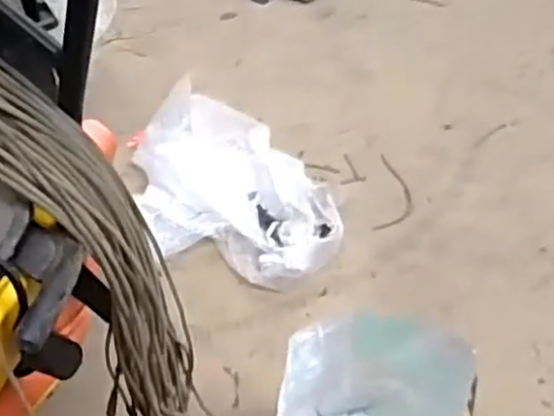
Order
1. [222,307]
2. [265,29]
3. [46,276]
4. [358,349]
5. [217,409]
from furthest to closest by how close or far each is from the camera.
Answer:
[265,29] → [222,307] → [217,409] → [358,349] → [46,276]

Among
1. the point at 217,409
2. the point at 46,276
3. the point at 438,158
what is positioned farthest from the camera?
the point at 438,158

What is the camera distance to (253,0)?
5.751 ft

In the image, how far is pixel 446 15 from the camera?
68.49 inches

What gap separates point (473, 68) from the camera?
1.64m

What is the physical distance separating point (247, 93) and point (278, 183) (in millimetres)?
310

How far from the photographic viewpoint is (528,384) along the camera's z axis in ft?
3.42

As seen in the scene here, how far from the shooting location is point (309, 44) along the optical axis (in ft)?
5.37

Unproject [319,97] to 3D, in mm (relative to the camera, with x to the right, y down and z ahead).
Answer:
(80, -216, 1484)

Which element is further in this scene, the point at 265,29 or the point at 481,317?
the point at 265,29

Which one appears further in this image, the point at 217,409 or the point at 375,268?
the point at 375,268

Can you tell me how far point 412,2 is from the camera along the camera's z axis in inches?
69.72

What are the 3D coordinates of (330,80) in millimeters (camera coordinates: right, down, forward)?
(103, -256, 1523)

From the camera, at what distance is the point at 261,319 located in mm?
1101

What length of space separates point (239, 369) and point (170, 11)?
1016mm

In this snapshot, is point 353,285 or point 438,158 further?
point 438,158

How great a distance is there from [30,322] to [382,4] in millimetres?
1475

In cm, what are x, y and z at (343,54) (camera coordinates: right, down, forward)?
(14.1, -33.3, 166.0)

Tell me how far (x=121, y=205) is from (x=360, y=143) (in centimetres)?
92.2

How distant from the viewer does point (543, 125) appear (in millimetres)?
1454

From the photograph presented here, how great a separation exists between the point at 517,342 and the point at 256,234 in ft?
1.34

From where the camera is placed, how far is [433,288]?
3.642 ft

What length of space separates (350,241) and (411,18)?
733 mm
